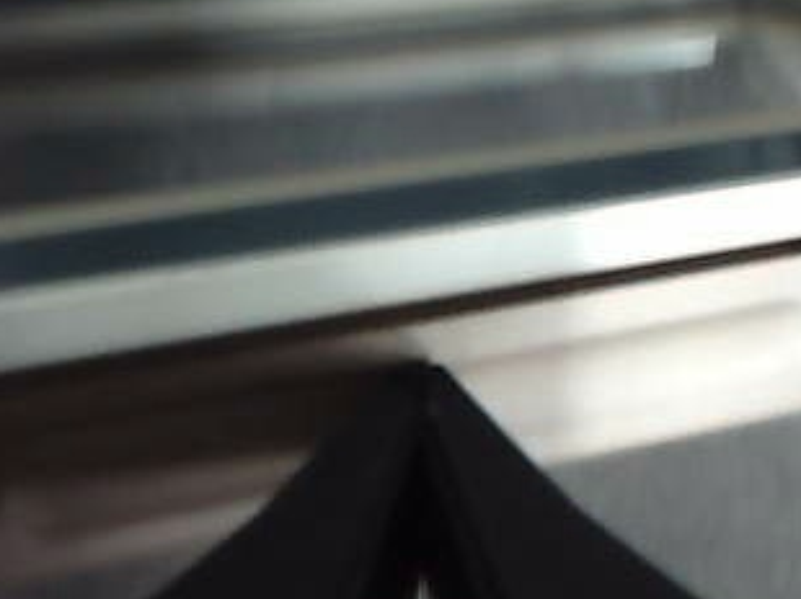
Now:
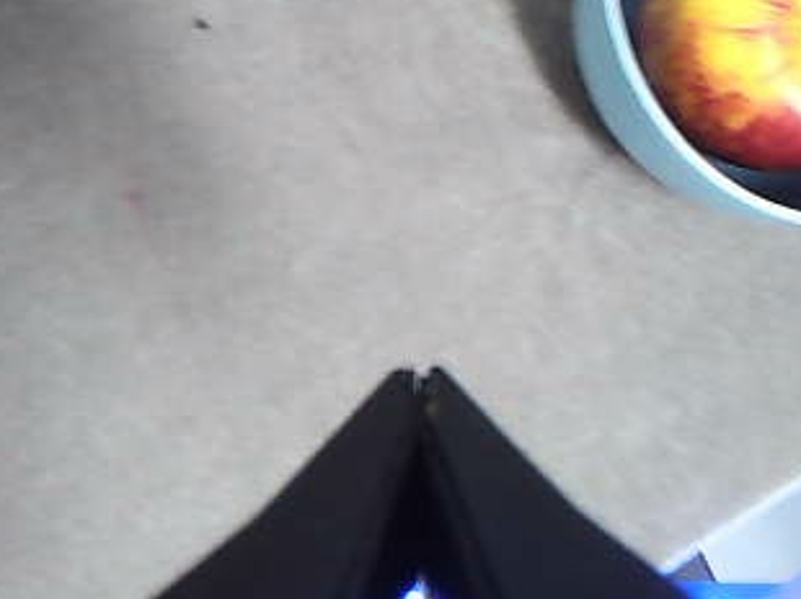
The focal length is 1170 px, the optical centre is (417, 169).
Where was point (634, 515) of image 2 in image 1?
out of view
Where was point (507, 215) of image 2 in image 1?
out of view
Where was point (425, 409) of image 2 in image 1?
on the gripper
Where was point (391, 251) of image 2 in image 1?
out of view
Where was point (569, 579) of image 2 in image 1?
on the gripper
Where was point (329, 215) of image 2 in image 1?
out of view
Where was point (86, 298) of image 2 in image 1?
out of view
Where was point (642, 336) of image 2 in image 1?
out of view
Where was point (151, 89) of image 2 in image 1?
out of view
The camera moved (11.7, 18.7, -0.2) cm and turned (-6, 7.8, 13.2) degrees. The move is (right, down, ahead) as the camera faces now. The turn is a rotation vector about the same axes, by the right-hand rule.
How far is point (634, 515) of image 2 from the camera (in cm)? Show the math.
In image 1: out of view, so can't triangulate
Depth by eye ~ 31.5 cm
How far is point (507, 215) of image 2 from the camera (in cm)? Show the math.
In image 1: out of view, so can't triangulate
Depth by eye ~ 32.4 cm
